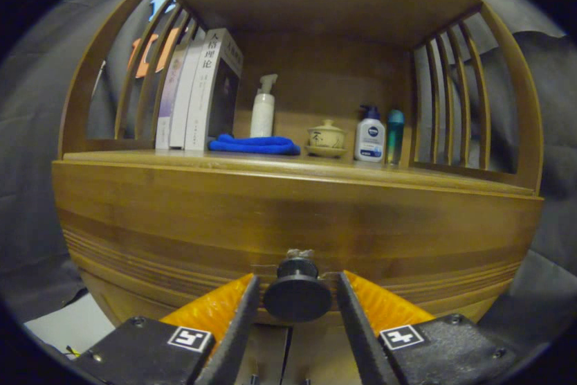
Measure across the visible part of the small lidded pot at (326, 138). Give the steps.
Actual size ≈ 7.0 cm
Edge pixels: (308, 137), (344, 139)
Apparent size = √((344 − 308)² + (139 − 137)²) = 36 px
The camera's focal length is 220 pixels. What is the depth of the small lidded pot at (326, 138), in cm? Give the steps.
Distance = focal length × actual size ÷ apparent size = 220 × 7.0 ÷ 36 = 42.8 cm
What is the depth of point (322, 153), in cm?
42.1
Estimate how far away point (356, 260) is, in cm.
14.5
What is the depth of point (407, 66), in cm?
44.9
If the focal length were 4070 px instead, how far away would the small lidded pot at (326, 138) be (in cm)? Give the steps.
Distance = focal length × actual size ÷ apparent size = 4070 × 7.0 ÷ 36 = 791.4 cm
